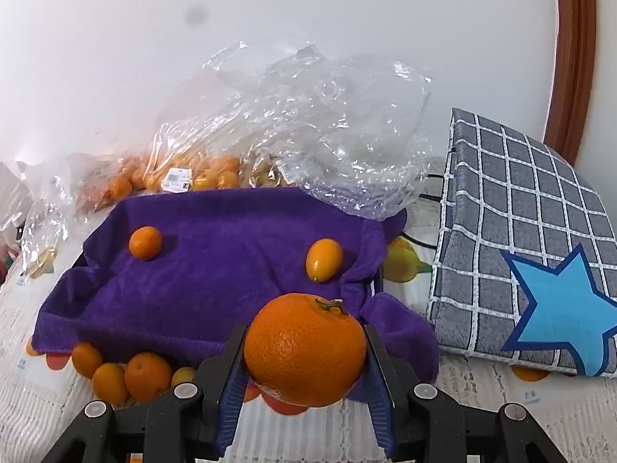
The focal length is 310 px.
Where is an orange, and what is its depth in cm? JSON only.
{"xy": [303, 347], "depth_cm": 9.0}
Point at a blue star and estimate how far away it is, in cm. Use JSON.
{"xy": [568, 314], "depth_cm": 19.5}
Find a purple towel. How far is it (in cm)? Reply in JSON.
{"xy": [234, 248], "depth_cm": 32.3}
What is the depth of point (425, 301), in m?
0.260
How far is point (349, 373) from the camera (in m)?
0.092
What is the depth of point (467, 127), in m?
0.330
